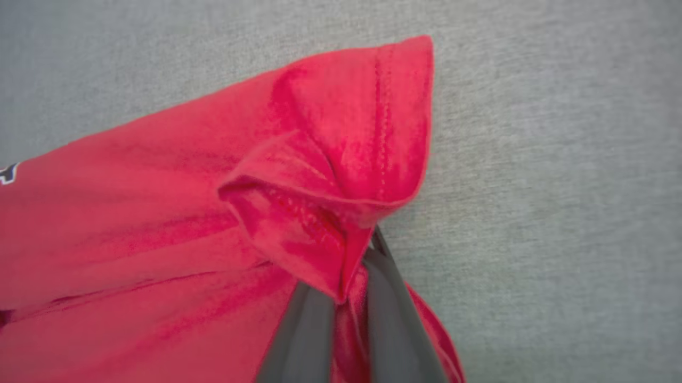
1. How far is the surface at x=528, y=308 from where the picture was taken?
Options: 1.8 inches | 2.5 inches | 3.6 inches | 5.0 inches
3.6 inches
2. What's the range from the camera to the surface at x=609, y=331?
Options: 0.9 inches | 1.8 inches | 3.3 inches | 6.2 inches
3.3 inches
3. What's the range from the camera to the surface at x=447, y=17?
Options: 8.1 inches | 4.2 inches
4.2 inches
